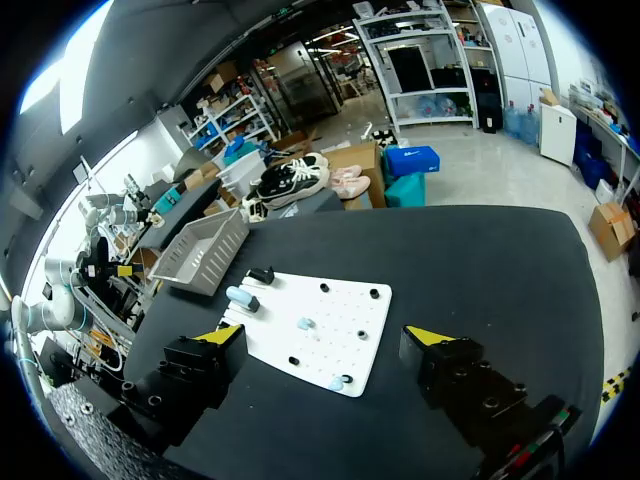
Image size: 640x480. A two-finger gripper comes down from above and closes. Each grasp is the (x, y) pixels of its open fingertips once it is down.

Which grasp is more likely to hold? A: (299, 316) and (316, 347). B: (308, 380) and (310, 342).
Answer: A

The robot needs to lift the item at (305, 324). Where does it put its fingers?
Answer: [[308, 346], [310, 311]]

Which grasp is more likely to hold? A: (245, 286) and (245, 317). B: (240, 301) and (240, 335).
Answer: A

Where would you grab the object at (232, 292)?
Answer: [[240, 312], [250, 290]]

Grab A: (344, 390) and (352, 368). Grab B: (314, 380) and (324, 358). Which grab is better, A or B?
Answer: A

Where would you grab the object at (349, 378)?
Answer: [[343, 391], [352, 367]]

